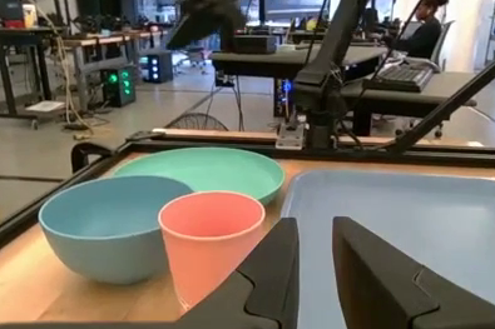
**Question:** Want to know: the bowl @ x=99, y=218 or the cup @ x=211, y=222, nearer the gripper tips?
**Answer:** cup

